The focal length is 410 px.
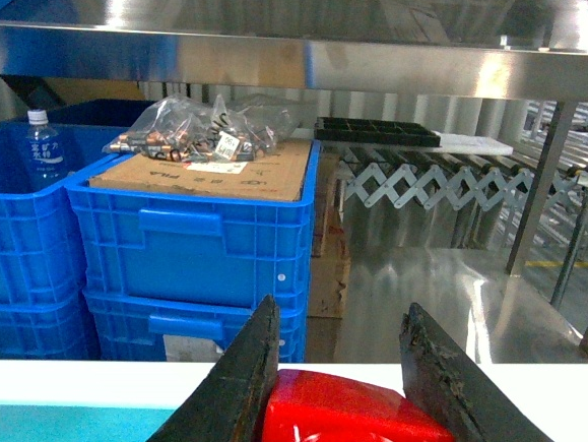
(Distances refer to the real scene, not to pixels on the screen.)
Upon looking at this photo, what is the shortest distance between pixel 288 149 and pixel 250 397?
2.442 ft

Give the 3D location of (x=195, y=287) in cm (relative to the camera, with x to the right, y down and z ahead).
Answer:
(-13.5, 9.1, 55.6)

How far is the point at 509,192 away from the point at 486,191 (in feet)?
0.246

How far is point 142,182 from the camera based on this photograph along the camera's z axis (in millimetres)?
543

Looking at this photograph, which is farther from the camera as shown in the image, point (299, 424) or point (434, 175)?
point (434, 175)

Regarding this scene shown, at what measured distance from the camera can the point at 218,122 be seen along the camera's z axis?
2.382ft

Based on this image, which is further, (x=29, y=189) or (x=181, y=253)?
(x=29, y=189)

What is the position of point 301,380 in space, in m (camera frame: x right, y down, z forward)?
(0.001, 0.033, 0.082)

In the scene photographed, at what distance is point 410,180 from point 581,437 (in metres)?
0.974

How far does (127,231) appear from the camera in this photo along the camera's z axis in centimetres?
52.8

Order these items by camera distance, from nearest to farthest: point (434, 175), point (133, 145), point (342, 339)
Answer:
point (133, 145) → point (342, 339) → point (434, 175)

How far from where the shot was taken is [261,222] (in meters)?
0.511

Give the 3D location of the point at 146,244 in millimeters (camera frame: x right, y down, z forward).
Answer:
(-194, 31, 534)

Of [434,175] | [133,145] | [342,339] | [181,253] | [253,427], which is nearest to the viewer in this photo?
[253,427]

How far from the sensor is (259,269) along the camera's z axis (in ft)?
1.770

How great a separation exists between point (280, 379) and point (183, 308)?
506 mm

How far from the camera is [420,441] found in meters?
0.066

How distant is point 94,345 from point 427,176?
1.092m

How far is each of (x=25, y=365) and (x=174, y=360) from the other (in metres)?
0.189

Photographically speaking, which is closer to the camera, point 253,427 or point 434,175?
point 253,427

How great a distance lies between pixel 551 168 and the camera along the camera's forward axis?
3.738 feet

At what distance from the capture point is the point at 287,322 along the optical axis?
0.566 metres

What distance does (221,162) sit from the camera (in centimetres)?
71.3
